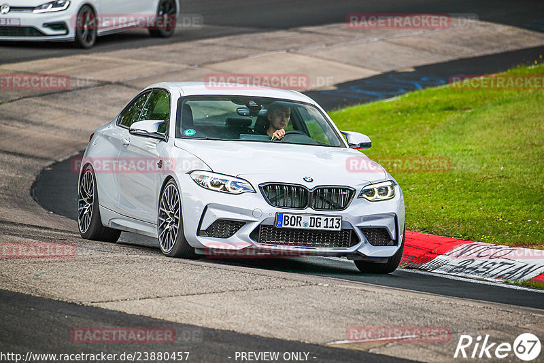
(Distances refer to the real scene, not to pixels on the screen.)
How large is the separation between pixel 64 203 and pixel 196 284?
1182cm

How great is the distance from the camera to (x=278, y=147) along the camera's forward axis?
1717cm

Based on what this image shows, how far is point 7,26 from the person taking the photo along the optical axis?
42656mm

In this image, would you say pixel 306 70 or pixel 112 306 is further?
pixel 306 70

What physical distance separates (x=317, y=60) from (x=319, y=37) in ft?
20.2

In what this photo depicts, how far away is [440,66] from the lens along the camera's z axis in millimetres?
48781

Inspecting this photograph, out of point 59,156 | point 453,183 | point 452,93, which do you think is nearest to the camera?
point 453,183

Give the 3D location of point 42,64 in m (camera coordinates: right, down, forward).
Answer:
(-5.28, -2.70, 41.91)

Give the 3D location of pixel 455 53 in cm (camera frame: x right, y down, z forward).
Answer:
(525, -367, 5219)

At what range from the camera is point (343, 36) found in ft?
178

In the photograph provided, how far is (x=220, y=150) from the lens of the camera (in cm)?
1650

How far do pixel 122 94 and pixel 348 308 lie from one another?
26.4m

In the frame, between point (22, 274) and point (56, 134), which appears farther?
point (56, 134)

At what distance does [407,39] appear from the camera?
180 ft

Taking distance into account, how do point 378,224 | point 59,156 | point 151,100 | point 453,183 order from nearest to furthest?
point 378,224, point 151,100, point 453,183, point 59,156

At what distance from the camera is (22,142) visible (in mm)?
31266

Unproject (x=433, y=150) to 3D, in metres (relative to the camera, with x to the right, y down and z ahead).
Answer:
(2.69, -0.52, 30.36)

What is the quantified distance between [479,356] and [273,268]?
633 centimetres

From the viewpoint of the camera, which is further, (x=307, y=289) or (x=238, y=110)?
(x=238, y=110)

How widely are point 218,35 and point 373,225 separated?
37.0 meters

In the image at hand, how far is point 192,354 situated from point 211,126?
24.5ft

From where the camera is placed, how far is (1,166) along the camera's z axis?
27.9m

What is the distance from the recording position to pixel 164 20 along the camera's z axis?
50344 millimetres
